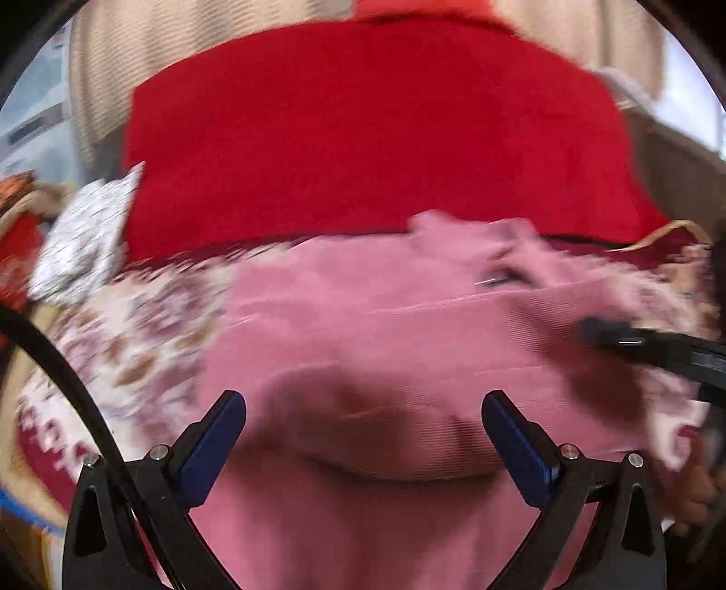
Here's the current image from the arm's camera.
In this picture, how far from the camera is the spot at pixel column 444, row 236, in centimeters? 33.1 cm
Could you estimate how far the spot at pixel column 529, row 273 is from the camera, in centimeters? 26.1 cm
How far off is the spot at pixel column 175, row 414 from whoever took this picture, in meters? 0.188 m
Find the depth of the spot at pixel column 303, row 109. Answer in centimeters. 40.7 cm
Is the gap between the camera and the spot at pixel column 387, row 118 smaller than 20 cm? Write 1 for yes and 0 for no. 0
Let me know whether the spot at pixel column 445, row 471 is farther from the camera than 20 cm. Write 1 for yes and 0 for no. 0
